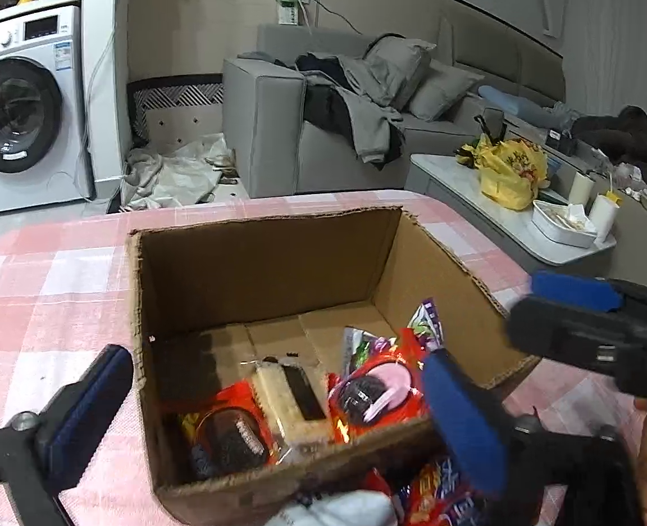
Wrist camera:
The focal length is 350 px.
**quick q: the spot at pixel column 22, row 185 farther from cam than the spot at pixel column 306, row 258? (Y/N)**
Y

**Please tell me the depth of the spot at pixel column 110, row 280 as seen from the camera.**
0.35 metres

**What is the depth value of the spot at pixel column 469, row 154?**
1.23 metres

